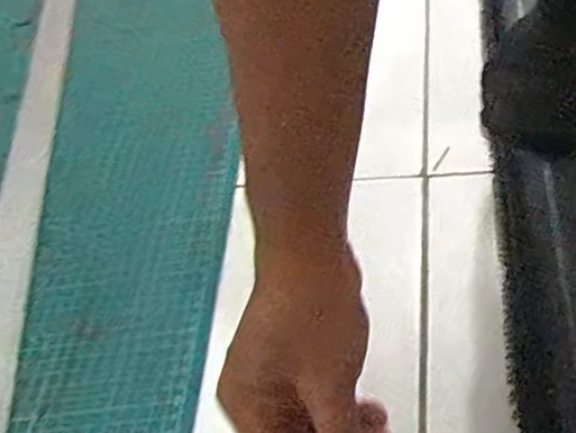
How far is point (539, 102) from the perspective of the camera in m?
0.531

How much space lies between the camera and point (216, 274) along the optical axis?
0.511m

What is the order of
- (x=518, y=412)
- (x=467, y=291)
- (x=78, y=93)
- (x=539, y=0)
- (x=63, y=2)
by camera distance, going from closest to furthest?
(x=518, y=412) < (x=467, y=291) < (x=539, y=0) < (x=78, y=93) < (x=63, y=2)

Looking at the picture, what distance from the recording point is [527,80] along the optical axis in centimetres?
54.0

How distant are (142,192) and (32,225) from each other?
8.8 centimetres

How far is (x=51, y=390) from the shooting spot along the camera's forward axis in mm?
487

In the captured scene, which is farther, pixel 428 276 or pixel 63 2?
pixel 63 2

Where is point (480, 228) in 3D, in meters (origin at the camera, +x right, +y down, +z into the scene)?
(0.149, 0.010, 0.473)

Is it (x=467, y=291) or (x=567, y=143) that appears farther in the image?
(x=567, y=143)

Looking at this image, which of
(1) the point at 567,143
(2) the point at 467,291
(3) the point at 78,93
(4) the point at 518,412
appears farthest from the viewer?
(3) the point at 78,93

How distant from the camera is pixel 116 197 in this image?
59.1 cm

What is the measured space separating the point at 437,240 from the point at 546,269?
85 millimetres

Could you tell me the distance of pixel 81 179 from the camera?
0.614 m

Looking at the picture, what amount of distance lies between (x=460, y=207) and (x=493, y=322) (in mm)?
99

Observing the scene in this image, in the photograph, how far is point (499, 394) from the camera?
402 mm

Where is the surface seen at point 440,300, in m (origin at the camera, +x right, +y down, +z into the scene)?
(0.110, 0.060, 0.444)

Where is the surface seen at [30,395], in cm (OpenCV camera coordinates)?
(-16.4, 11.6, 48.9)

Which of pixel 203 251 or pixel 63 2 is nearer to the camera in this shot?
pixel 203 251

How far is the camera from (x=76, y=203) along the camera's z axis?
596 millimetres

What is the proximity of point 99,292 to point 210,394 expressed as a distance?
0.424 feet

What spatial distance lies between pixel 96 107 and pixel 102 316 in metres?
0.244

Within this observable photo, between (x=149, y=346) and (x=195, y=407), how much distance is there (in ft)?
0.203

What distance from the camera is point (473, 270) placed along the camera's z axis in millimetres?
456
